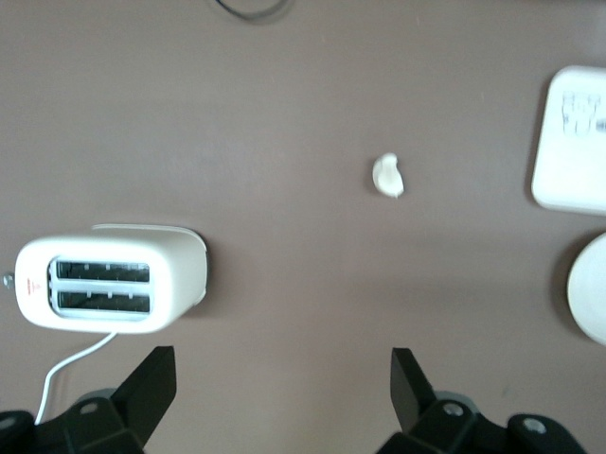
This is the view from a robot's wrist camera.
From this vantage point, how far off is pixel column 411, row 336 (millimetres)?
643 millimetres
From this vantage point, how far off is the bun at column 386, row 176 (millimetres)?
597 millimetres
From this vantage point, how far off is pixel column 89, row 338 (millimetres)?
665 millimetres
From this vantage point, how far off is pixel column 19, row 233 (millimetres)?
649 millimetres
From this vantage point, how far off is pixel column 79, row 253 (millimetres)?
492 millimetres
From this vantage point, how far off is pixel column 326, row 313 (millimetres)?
644 millimetres
